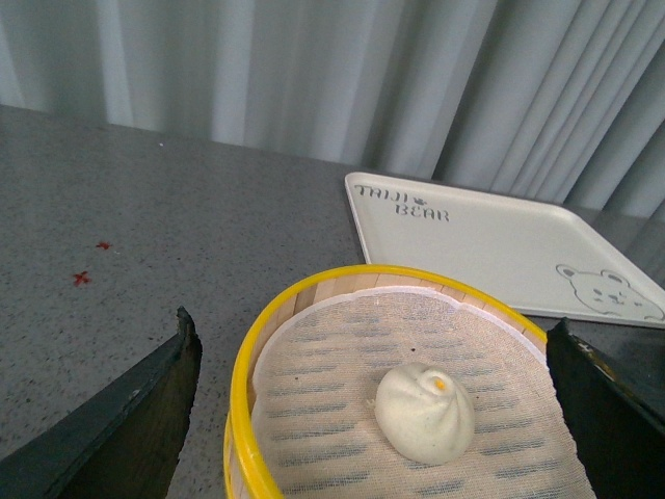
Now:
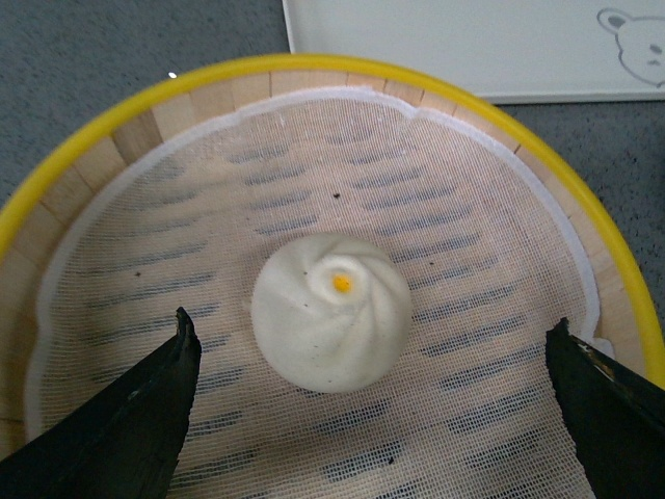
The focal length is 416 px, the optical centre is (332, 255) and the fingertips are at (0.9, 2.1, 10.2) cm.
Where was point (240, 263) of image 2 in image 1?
[358, 381]
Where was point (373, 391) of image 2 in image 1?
[452, 471]
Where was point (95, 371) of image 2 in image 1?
[275, 432]
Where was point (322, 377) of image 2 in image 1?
[430, 442]
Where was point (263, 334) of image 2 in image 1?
[386, 418]
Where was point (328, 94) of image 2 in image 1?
[408, 289]
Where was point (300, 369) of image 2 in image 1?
[416, 434]
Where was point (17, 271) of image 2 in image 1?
[249, 364]
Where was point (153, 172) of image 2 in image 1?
[304, 320]
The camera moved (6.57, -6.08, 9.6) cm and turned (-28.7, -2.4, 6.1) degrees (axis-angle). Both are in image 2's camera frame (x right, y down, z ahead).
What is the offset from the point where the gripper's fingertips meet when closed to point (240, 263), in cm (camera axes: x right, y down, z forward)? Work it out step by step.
In image 1: (358, 381)
Lens distortion: small
Corrected for the turn = (358, 381) rotated by (28.7, 2.4, -6.1) degrees = (377, 164)
Disparity in x = 377 - 240 = 137 px
Pixels from centre = 377 - 332 = 45 px
Depth = (focal length · move right - pixels from centre · move ahead) / disparity = (416 · 6.57 - 45 · 9.6) / 137 = (2733.12 - 432) / 137 = 2301.12 / 137 = 16.8 cm
Right of the camera = (x - centre x) · depth / focal length = (240 - 332) · 16.8 / 416 = -3.7 cm
Down from the camera = (y - centre y) · depth / focal length = (263 - 255) · 16.8 / 416 = 0.3 cm
Offset = (right, down, depth) - fingertips = (-3.7, 0.3, 16.8) - (0.9, 2.1, 10.2) = (-4.6, -1.8, 6.6) cm
If I closed now, would that point be between the fingertips? no
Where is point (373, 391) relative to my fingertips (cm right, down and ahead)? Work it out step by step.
In image 1: (452, 471)
Lens distortion: small
Corrected for the turn = (452, 471) rotated by (28.7, 2.4, -6.1) degrees = (467, 234)
Disparity in y = 234 - 391 = -157 px
Pixels from centre = 234 - 255 = -21 px
Depth = (focal length · move down - pixels from centre · move ahead) / disparity = (416 · (-6.08) - (-21) · 9.6) / (-157) = (-2529.28 - (-201.6)) / (-157) = -2327.68 / (-157) = 14.8 cm
Right of the camera = (x - centre x) · depth / focal length = (373 - 332) · 14.8 / 416 = 1.5 cm
Down from the camera = (y - centre y) · depth / focal length = (391 - 255) · 14.8 / 416 = 4.8 cm
Offset = (right, down, depth) - fingertips = (1.5, 4.8, 14.8) - (0.9, 2.1, 10.2) = (0.6, 2.7, 4.6) cm
If I closed now, would that point be between the fingertips? no
